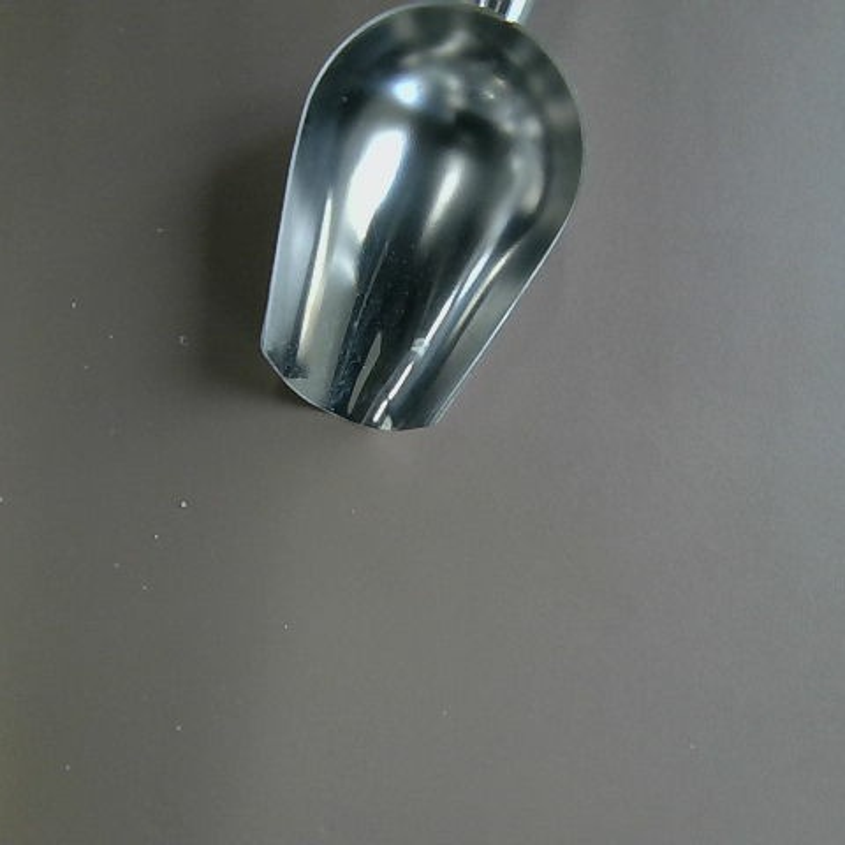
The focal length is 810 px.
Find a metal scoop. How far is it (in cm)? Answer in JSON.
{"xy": [433, 175], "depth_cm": 29.8}
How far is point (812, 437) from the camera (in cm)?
32.3
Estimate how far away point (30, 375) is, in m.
0.32
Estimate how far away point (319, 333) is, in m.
0.30
